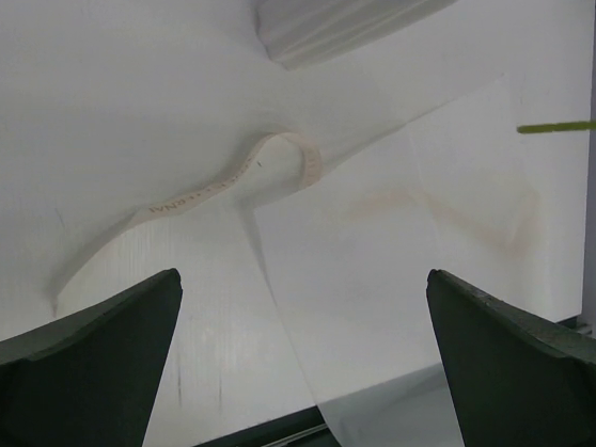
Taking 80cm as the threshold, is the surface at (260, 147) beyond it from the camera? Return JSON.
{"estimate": false}

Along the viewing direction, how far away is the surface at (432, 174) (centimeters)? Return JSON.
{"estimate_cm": 57.2}

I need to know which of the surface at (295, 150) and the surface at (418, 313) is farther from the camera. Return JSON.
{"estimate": "surface at (418, 313)"}

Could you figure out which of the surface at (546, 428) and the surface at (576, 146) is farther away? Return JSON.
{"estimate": "surface at (576, 146)"}

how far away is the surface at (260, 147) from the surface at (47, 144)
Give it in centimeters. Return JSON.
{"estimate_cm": 17.6}

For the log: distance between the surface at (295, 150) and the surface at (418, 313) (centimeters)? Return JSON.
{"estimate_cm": 29.1}

